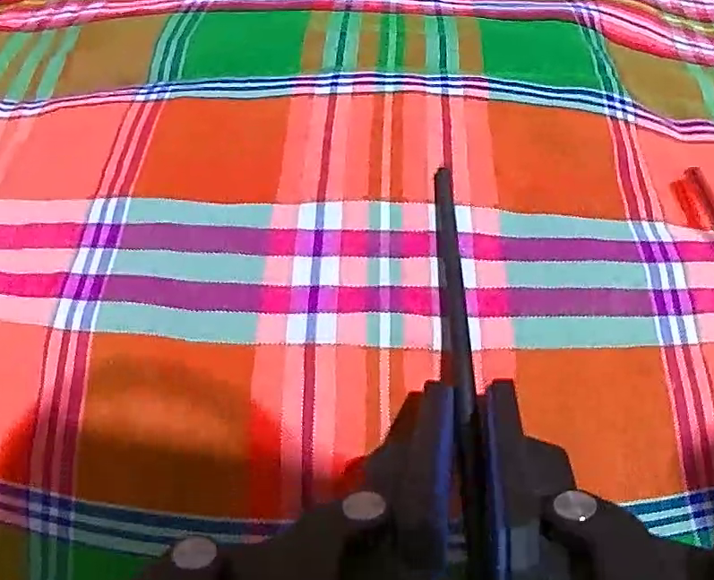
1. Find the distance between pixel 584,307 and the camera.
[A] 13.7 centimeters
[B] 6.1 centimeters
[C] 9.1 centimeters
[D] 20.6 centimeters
[A] 13.7 centimeters
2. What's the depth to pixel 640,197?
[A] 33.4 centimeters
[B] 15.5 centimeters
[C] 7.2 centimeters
[B] 15.5 centimeters
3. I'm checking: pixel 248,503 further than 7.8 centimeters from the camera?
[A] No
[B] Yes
[B] Yes
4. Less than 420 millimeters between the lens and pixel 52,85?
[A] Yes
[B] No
[A] Yes
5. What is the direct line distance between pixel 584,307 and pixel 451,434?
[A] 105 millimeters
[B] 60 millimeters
[B] 60 millimeters
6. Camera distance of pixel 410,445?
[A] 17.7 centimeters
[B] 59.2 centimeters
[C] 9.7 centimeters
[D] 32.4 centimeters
[C] 9.7 centimeters
